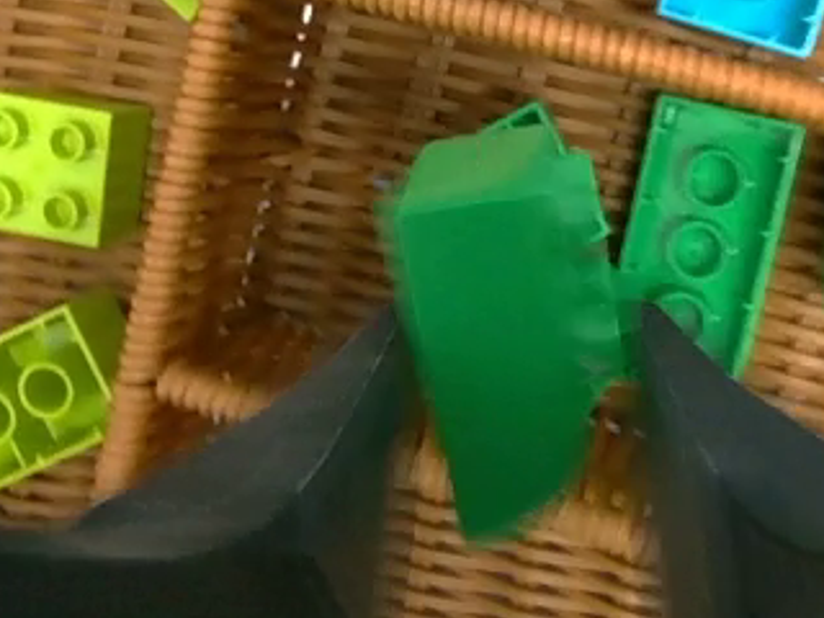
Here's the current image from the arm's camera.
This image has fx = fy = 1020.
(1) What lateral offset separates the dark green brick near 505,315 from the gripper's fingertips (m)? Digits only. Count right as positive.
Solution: -0.001
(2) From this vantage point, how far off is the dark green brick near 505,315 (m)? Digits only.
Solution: 0.130
